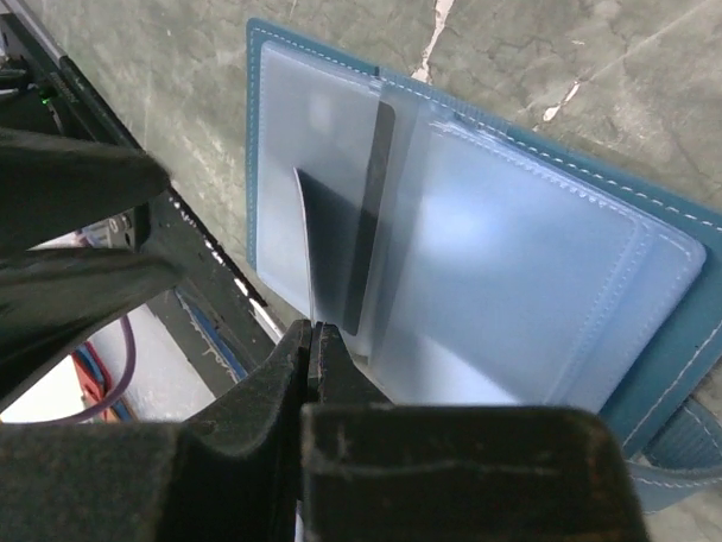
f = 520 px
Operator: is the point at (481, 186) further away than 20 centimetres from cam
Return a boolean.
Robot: False
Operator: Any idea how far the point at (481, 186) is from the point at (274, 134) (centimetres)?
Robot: 8.5 centimetres.
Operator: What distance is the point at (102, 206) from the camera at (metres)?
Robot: 0.135 metres.
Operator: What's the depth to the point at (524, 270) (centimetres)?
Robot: 12.8 centimetres.
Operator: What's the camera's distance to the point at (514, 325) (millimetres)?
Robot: 135 millimetres.
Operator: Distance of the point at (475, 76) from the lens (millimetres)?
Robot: 124 millimetres.
